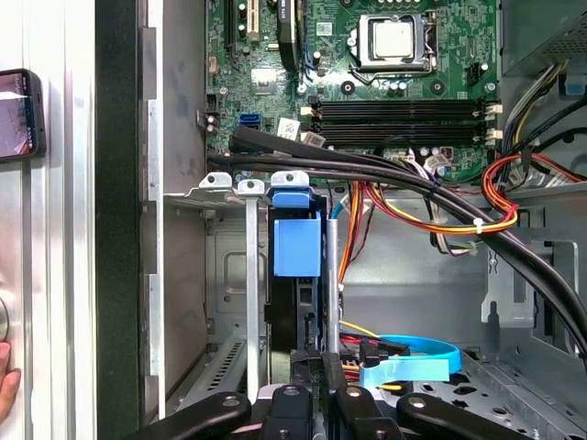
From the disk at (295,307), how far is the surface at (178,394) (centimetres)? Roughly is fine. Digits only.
10
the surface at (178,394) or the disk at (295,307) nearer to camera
disk at (295,307)
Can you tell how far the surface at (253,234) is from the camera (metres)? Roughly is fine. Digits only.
0.17
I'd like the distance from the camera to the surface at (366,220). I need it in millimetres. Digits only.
322
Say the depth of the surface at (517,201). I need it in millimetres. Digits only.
274
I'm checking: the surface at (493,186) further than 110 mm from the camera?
Yes.
